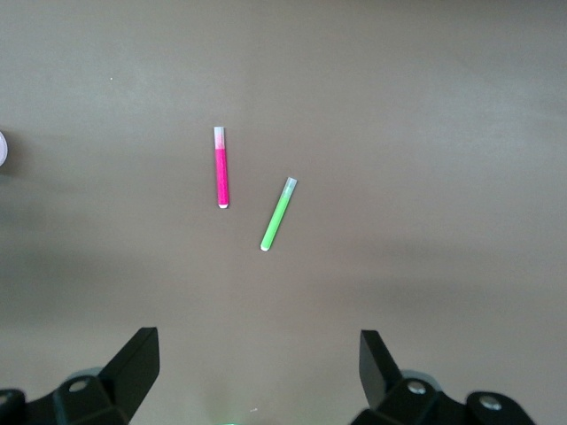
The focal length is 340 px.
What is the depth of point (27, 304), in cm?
60.3
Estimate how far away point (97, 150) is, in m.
0.562
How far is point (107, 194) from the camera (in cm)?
57.4
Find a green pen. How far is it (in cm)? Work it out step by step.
Position in the image: (290, 185)
Edges: (263, 249), (293, 178)
Size in the image = sqrt((293 - 263)^2 + (249 - 178)^2) = 77 px
True size: about 13.1 cm
Distance from the camera = focal length * true size / size in the image = 340 * 13.1 / 77 = 57.8 cm
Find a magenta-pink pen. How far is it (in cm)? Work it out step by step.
Position in the image: (219, 130)
Edges: (219, 126), (223, 208)
Size in the image = sqrt((223 - 219)^2 + (208 - 126)^2) = 82 px
True size: about 13.3 cm
Distance from the camera = focal length * true size / size in the image = 340 * 13.3 / 82 = 55.1 cm
